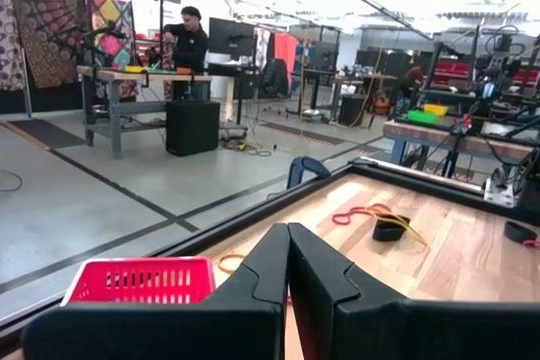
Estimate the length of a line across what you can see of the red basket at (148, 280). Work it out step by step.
Physical span: about 11.1 cm
Edges: (73, 282), (213, 280)
Span in pixels = sqrt((213 - 73)^2 + (282 - 280)^2) = 140 px
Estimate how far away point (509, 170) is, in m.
0.803
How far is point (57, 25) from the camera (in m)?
4.044
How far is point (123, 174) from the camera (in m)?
2.988
